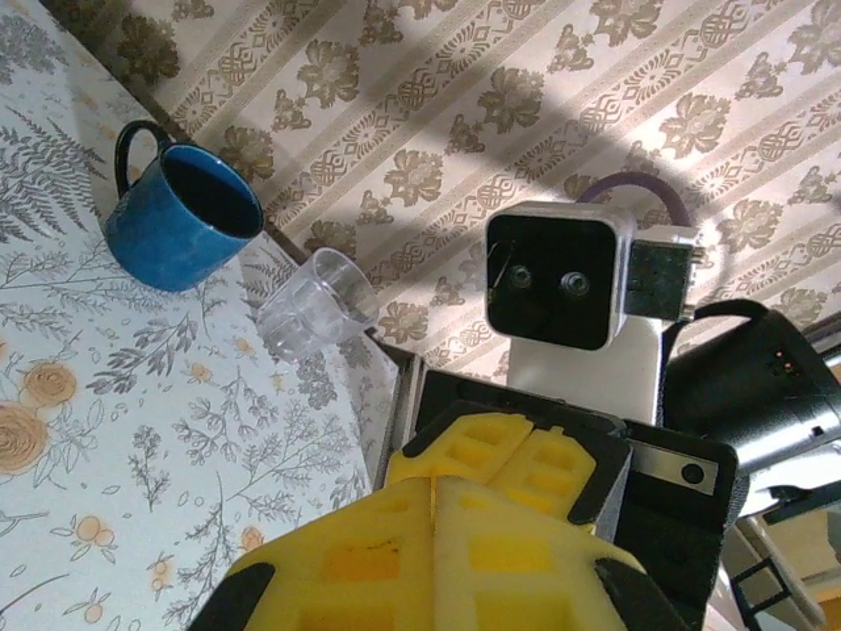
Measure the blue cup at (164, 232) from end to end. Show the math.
Real size: about 11.3 cm
Opposite edges: (139, 280), (206, 152)
Size in pixels = sqrt((206 - 139)^2 + (280 - 152)^2) = 144 px
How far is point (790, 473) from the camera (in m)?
0.341
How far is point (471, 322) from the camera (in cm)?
67.5
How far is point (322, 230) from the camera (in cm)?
62.8
